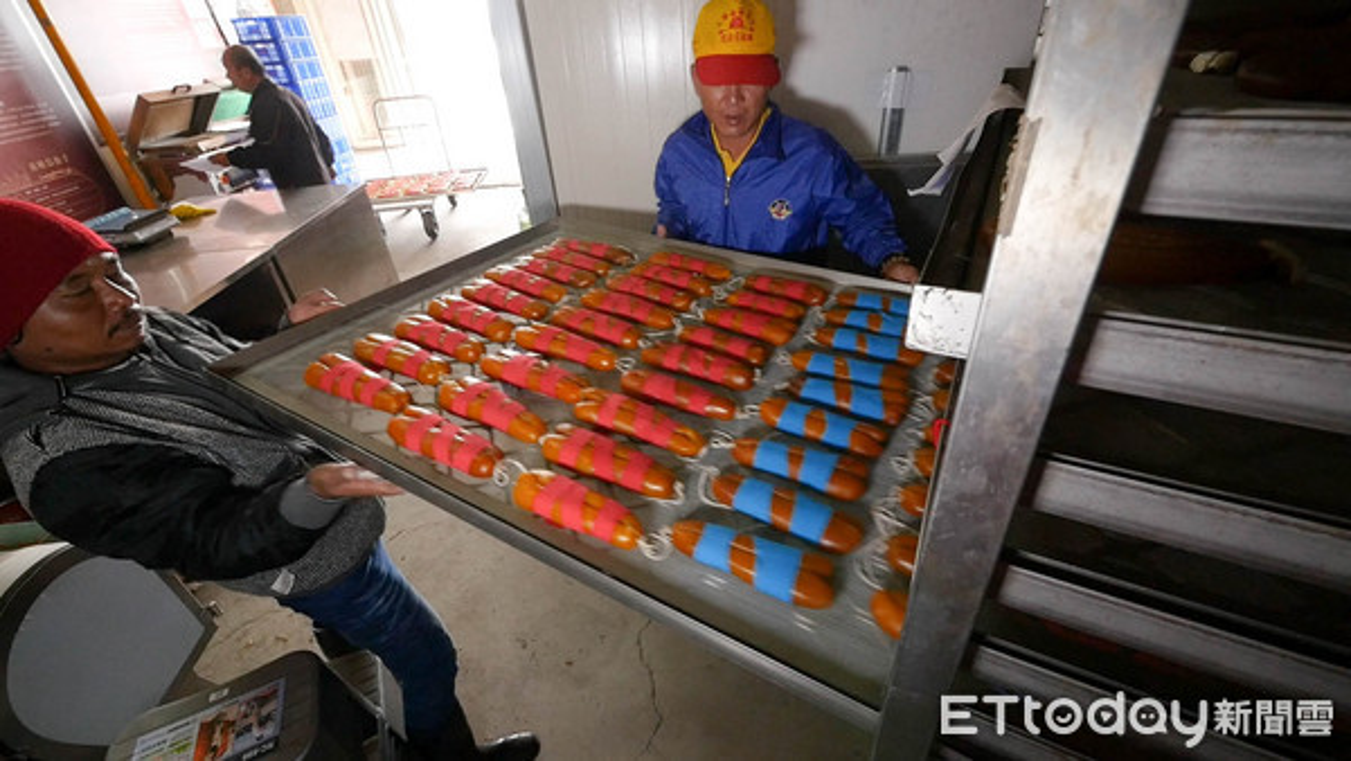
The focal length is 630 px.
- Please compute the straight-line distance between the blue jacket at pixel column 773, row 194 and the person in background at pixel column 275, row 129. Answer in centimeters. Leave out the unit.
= 262.5
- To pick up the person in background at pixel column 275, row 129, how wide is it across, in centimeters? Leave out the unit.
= 50.4
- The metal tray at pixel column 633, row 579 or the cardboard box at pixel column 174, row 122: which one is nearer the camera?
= metal tray
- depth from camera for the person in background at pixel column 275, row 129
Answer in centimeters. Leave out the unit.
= 292.7
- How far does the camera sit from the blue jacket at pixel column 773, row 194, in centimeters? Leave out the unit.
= 152.0
